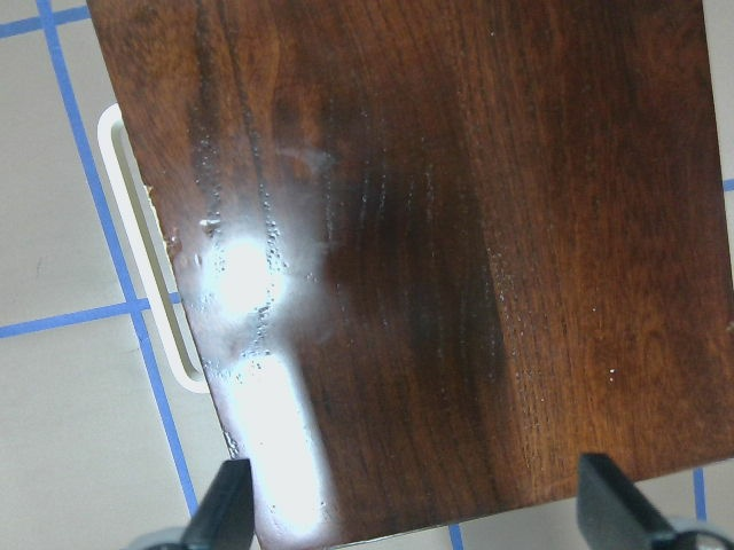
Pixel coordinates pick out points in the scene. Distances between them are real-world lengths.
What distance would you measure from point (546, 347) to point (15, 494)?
519mm

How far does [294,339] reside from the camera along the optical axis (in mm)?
257

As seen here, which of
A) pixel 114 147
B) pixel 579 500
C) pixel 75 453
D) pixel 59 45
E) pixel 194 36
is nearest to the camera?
pixel 579 500

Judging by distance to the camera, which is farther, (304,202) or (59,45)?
(59,45)

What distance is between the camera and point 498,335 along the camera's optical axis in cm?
25.8

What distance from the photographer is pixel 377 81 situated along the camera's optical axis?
234mm

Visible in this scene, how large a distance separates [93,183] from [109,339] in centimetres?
13.8

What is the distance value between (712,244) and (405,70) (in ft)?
0.546

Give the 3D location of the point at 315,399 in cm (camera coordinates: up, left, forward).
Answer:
(-6.1, 2.7, 26.3)

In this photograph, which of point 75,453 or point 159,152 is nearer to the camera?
point 159,152

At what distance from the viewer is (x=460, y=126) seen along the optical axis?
239 mm

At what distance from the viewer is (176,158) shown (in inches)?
9.41

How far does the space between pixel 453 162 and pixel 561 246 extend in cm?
6.5

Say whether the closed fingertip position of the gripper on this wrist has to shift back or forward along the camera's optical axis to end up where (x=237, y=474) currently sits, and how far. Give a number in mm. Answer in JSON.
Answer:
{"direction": "back", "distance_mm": 26}

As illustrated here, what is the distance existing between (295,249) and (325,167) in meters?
0.040

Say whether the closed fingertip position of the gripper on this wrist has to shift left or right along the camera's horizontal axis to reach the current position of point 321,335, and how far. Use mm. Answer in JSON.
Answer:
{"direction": "left", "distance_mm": 36}

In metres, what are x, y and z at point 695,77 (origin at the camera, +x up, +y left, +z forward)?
(0.089, -0.145, 0.237)

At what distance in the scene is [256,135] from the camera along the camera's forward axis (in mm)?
238

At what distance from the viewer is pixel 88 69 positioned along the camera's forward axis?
16.98 inches

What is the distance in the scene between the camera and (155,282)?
11.86 inches

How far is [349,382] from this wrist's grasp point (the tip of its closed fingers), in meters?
0.104

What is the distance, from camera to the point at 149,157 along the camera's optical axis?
0.783 ft

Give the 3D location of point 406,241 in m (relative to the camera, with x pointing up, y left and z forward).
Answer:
(0.017, -0.017, 0.248)

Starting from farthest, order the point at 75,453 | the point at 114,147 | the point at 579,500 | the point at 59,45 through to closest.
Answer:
the point at 75,453, the point at 59,45, the point at 114,147, the point at 579,500

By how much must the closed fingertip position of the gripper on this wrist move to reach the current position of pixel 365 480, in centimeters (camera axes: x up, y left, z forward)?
(-4.7, 1.5, 11.2)

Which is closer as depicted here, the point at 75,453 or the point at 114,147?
the point at 114,147

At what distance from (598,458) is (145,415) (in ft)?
1.471
